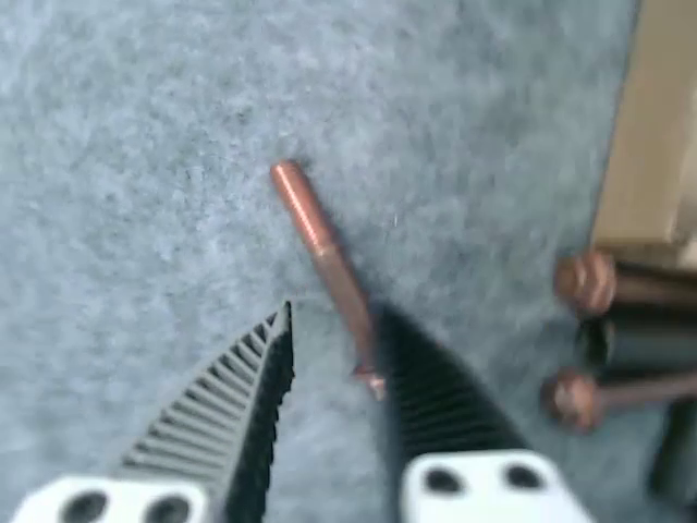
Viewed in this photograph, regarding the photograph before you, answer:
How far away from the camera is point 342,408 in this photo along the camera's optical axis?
141 millimetres

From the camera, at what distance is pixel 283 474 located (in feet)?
0.469

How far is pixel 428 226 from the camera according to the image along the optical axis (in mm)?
139

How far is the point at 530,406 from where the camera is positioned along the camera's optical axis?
0.466 feet

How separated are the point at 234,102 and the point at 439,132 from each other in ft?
0.187

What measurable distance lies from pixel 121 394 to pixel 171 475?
0.246 ft

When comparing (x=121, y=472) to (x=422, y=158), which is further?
(x=422, y=158)

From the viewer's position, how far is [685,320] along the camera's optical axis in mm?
136

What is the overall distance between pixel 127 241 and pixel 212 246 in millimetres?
24

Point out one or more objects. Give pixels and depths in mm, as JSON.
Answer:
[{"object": "single copper bolt", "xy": [317, 233], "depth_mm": 134}]

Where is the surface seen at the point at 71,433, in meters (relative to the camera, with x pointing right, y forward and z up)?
(-0.080, 0.143, -0.048)

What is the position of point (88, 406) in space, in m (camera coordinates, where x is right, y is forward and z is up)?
(-0.074, 0.142, -0.041)

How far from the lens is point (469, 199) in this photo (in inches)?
5.45

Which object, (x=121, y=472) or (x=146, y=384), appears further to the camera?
(x=146, y=384)

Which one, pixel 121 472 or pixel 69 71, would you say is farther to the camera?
pixel 69 71

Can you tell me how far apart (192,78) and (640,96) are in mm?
124

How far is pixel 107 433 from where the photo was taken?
143 mm

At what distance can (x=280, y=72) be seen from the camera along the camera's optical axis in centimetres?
13.5
